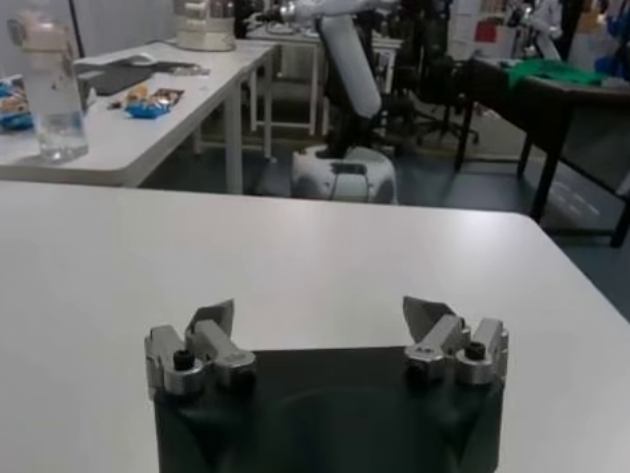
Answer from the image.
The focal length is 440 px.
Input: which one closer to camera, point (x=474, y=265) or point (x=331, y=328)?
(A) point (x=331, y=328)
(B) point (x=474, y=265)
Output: (A)
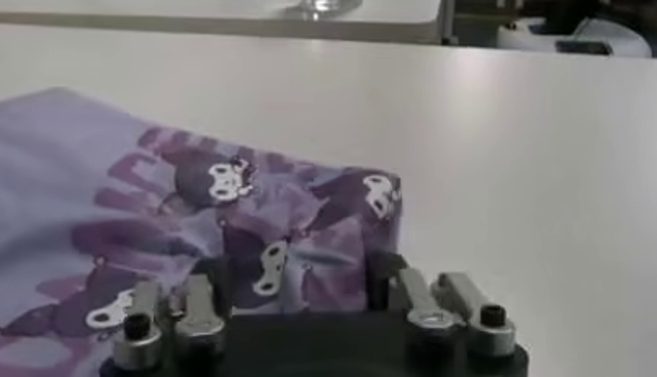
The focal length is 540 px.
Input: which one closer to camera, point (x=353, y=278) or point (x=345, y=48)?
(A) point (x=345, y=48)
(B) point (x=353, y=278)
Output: (B)
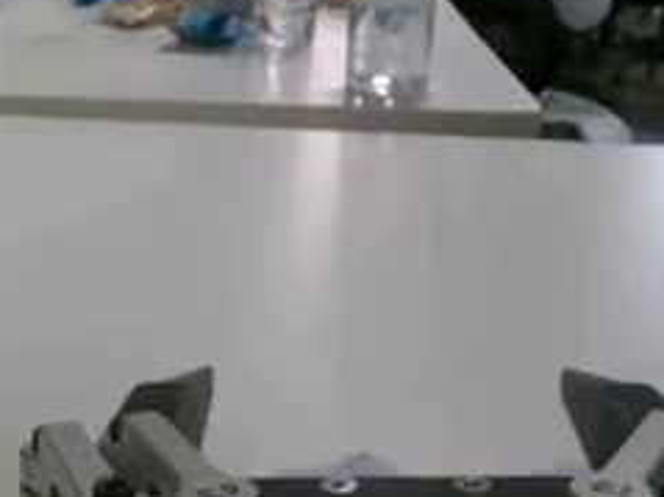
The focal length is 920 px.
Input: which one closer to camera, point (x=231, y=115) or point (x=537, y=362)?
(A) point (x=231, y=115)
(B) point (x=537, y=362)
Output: (B)
